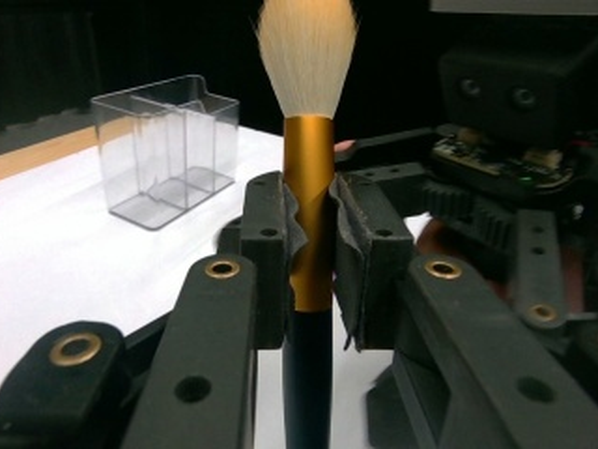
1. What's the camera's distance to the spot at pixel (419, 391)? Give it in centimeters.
7.2 cm.
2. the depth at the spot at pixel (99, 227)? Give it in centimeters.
33.7 cm.
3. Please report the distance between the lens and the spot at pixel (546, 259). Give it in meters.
0.118 m.
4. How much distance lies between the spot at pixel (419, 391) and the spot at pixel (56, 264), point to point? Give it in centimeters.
29.6 cm.
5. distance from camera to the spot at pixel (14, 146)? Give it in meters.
1.890 m.
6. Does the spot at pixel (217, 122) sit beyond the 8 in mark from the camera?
Yes.
